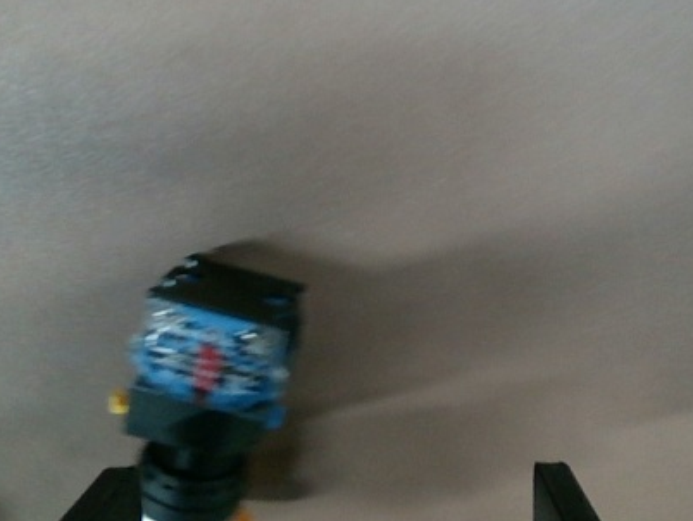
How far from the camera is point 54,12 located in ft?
0.53

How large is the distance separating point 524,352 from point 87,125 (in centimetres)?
12.7

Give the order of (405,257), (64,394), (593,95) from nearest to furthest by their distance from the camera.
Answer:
1. (593,95)
2. (405,257)
3. (64,394)

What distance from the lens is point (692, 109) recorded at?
150 millimetres

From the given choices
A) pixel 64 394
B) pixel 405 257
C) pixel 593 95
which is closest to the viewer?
pixel 593 95

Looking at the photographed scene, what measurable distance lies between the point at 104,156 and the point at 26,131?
0.02m

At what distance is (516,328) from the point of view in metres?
0.17

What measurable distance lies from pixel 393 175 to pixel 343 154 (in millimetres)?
13

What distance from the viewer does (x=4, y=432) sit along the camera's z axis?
0.21 metres

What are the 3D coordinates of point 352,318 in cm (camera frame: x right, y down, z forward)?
(0.2, 1.5, 18.0)

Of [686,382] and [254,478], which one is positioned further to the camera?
[254,478]

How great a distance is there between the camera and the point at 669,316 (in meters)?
0.17

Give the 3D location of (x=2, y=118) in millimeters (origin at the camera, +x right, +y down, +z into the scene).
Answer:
(-87, -36, 172)

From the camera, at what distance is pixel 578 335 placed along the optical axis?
6.83 inches

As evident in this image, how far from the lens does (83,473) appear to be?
0.21 m

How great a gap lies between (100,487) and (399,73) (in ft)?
0.37

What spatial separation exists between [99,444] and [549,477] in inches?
5.28

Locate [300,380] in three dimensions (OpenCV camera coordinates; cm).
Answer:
(-1.3, 3.3, 19.0)

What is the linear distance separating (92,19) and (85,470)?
13.2 cm

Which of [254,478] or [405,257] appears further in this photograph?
[254,478]

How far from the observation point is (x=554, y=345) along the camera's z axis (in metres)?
0.17

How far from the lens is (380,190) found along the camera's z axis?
16.6cm
